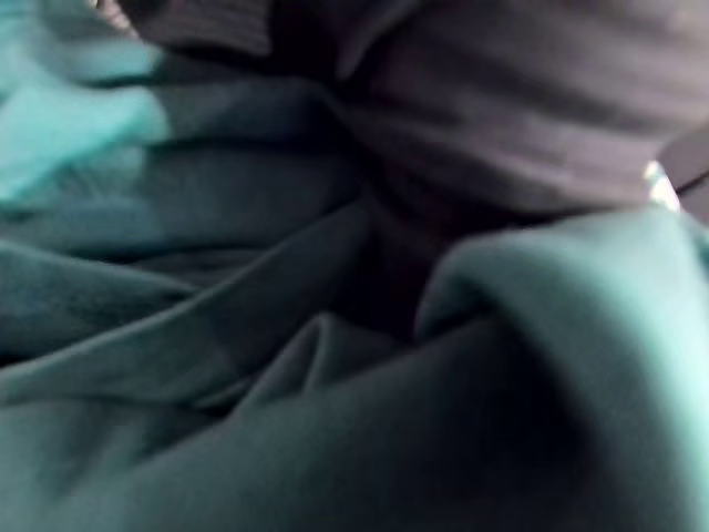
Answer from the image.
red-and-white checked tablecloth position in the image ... not found
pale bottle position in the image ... pale bottle not found
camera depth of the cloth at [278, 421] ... 3.8 centimeters
